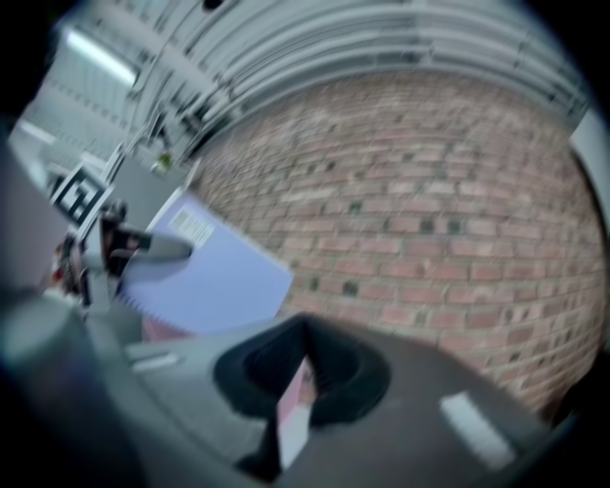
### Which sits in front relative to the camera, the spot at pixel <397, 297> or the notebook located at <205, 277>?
The notebook located at <205, 277>

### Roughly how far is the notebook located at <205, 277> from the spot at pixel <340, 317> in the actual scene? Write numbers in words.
Thirteen inches

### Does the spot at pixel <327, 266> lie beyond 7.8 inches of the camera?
Yes

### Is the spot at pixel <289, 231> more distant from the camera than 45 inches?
No

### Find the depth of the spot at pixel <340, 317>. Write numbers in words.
Fourteen inches

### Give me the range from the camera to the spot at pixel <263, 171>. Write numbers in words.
Twenty-six inches

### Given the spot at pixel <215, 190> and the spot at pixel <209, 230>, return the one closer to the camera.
The spot at pixel <209, 230>

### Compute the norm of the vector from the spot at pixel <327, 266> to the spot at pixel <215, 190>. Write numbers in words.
Thirty-five inches

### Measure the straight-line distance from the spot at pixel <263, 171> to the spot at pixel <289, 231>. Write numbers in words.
Fifteen inches

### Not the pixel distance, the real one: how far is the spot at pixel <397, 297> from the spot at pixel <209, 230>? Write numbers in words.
Sixteen inches

